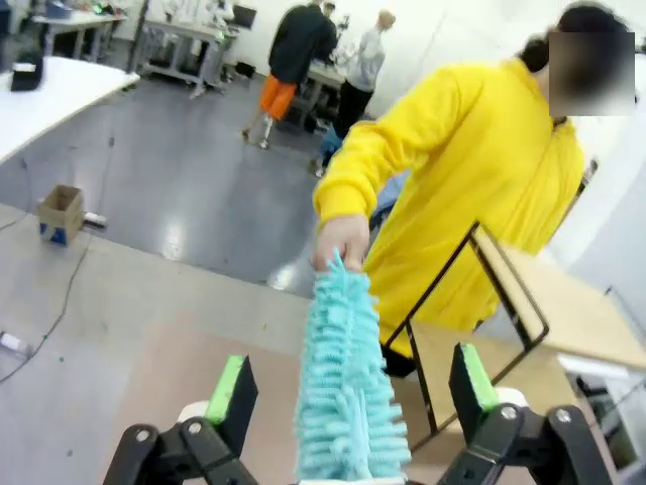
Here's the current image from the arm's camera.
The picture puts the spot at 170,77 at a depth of 4.3 m.
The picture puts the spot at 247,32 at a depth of 4.9 m.
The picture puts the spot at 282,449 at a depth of 0.5 m.
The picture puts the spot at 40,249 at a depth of 1.5 m.
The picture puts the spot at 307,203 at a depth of 3.0 m.
